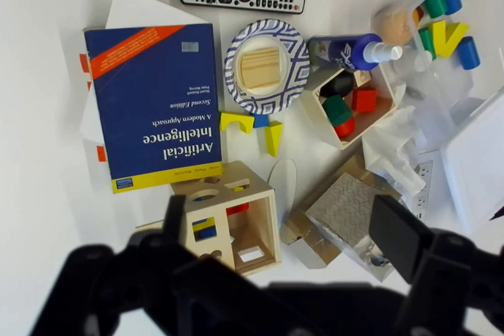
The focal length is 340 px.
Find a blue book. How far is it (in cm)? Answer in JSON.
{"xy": [158, 102], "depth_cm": 52.2}
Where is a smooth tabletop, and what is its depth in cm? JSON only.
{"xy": [5, 163], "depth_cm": 53.6}
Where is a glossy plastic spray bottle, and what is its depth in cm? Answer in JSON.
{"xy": [339, 51], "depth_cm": 51.8}
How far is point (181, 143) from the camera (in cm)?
55.3
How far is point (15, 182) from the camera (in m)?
0.549
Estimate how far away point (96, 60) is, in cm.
47.7
